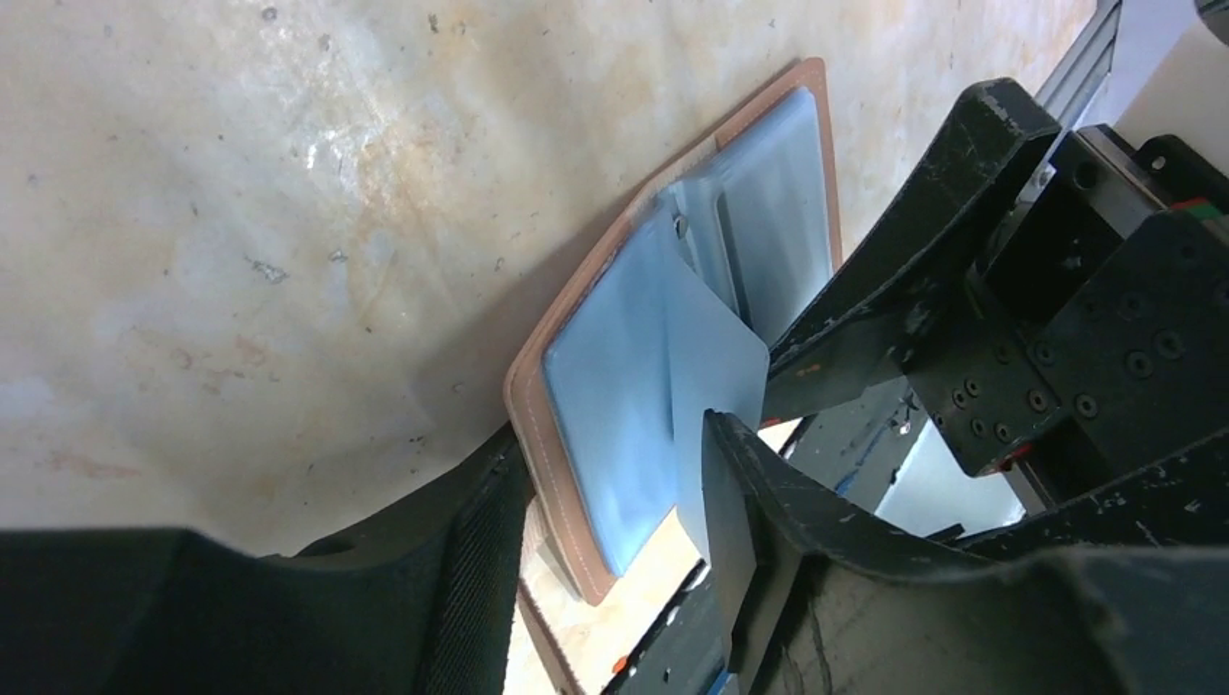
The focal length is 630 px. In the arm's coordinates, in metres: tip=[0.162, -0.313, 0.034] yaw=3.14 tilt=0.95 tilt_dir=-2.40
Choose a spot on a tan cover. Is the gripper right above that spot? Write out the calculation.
Tan cover: pixel (526, 401)
Spot straight below the gripper: (589, 415)
Gap right in the image ≈ -0.017 m
Gap up in the image ≈ 0.008 m
Image right, in the arm's axes = (cos(yaw), sin(yaw)) = (cos(3.14), sin(3.14)) = (-1.000, 0.002)
Image up, in the arm's axes = (-sin(yaw), cos(yaw)) = (-0.002, -1.000)
Move = gap right · image right + gap up · image up = -0.017 · (-1.000, 0.002) + 0.008 · (-0.002, -1.000) = (0.017, -0.008) m
Goal = tip + move = (0.162, -0.313) + (0.017, -0.008) = (0.179, -0.321) m
Distance to move = √(0.017² + (-0.008)²) = 0.019 m
Lined up (within 0.02 m)? 0.019 < 0.02, so yes
